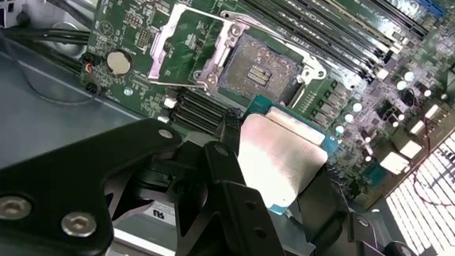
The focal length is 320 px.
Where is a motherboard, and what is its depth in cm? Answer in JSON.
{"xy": [358, 60], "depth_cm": 26.8}
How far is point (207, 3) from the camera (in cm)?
25.1
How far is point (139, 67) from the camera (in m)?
0.282
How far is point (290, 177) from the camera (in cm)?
15.4
